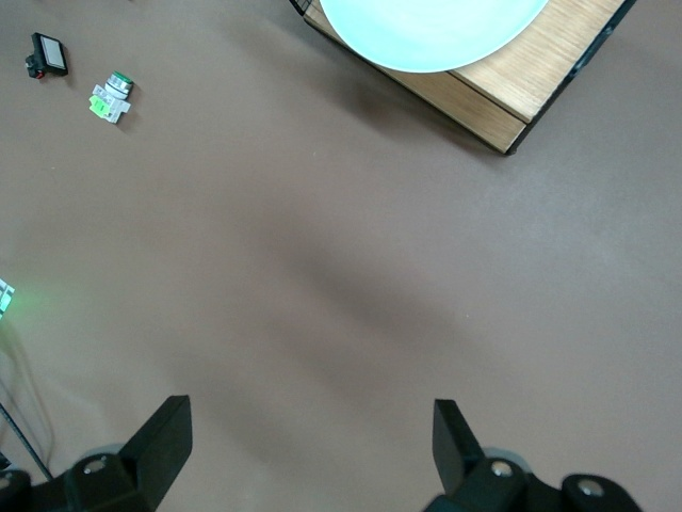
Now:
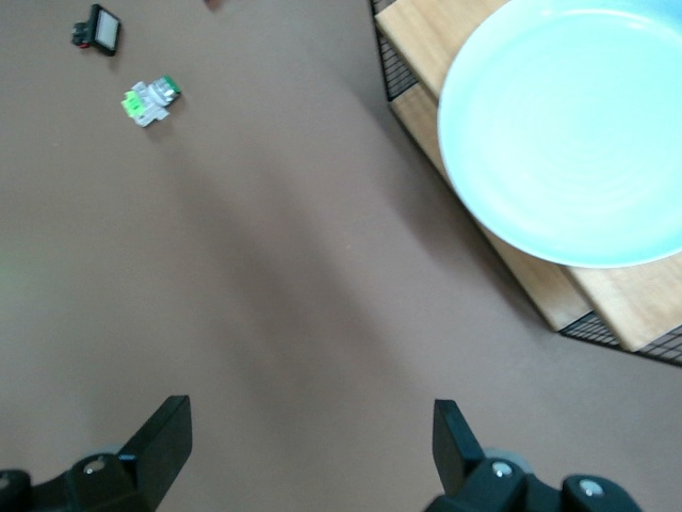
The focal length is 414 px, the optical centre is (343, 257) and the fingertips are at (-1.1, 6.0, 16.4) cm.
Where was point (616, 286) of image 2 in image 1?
[501, 74]
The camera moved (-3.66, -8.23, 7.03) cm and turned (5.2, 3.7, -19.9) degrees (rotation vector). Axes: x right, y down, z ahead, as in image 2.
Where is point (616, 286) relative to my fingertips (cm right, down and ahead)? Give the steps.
In image 1: (501, 74)
Lens distortion: small
Without the rotation = (501, 74) rotated by (-5.2, -3.7, 19.9) degrees = (511, 176)
Disparity in y = 176 - 286 = -110 px
Pixels from centre = 176 - 257 = -81 px
Depth = (focal length * move down - pixels from centre * move ahead) / disparity = (414 * (-8.23) - (-81) * 7.03) / (-110) = (-3407.22 - (-569.43)) / (-110) = -2837.79 / (-110) = 25.8 cm
Right of the camera ≈ 17.2 cm
Down from the camera ≈ 1.8 cm
From the fingertips = (right, down, depth) - fingertips = (17.2, 1.8, 25.8) - (-1.1, 6.0, 16.4) = (18.3, -4.2, 9.4) cm
Would closing now pinch that exact spot? no
